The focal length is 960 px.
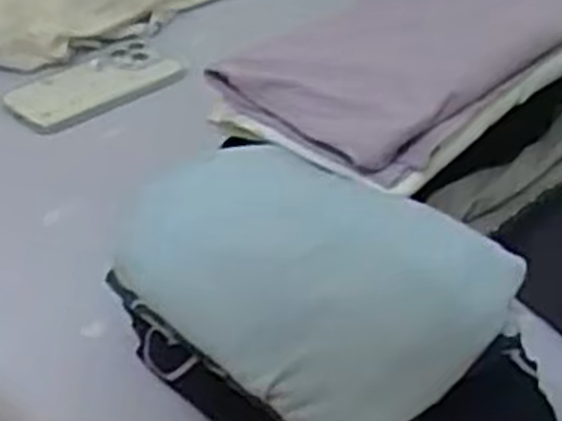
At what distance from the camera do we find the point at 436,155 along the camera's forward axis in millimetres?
574

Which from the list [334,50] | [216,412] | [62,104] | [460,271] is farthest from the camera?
[62,104]

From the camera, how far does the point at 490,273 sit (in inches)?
19.19

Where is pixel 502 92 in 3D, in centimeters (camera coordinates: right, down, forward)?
(14.1, -7.5, 60.5)

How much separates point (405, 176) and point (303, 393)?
0.168m

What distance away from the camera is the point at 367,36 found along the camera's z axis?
619 millimetres

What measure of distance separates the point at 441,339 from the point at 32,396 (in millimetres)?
274

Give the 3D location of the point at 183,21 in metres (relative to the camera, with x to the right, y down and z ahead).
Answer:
(-0.093, -0.180, 0.918)

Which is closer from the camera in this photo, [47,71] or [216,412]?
[216,412]

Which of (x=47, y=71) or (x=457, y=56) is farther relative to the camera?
(x=47, y=71)

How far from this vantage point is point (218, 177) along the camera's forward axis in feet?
1.899

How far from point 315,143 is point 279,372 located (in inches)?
6.58

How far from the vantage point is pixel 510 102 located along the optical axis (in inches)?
24.37

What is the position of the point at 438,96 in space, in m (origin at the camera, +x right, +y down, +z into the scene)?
(0.094, -0.068, 0.572)

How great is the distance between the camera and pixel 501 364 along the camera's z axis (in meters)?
0.513

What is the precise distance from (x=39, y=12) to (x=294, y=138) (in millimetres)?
330

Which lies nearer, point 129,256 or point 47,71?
point 129,256

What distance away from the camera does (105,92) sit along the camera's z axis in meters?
0.807

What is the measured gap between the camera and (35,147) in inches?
29.58

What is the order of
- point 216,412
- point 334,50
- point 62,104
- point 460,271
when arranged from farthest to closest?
point 62,104
point 334,50
point 216,412
point 460,271

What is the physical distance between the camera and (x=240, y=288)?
0.513 m

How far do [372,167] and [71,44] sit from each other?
40.9cm

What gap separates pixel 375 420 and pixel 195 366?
0.418ft
